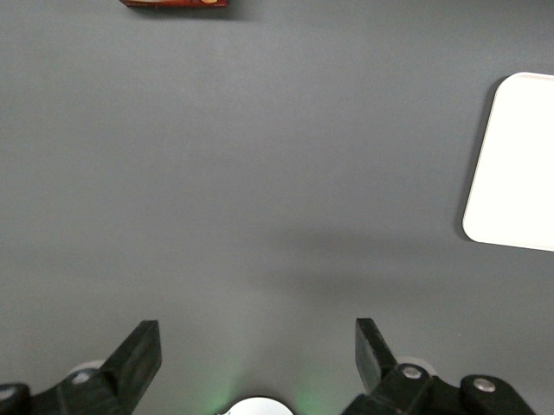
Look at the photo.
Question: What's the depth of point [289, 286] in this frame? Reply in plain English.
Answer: The depth is 22.4 in.

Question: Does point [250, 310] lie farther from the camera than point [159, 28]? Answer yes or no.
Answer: Yes.

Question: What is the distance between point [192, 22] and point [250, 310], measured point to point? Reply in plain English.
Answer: Around 18.0 in, point to point.

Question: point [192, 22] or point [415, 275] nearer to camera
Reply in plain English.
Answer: Going with point [192, 22].

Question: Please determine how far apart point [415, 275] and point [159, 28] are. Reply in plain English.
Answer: roughly 21.0 in

